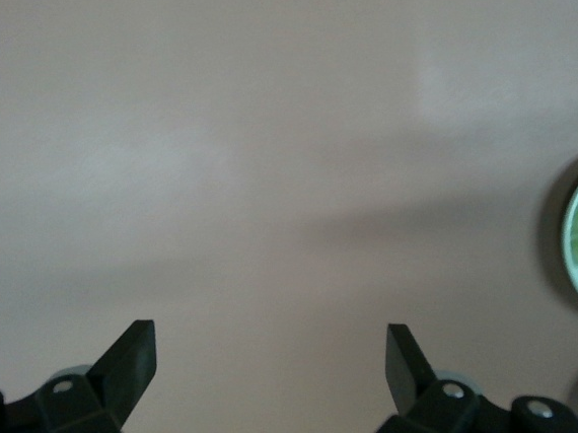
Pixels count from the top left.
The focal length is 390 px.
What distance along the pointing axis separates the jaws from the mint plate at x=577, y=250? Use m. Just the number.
0.226
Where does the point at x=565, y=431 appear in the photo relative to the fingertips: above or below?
below
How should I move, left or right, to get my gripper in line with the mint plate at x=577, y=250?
right
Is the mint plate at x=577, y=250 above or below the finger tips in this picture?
above
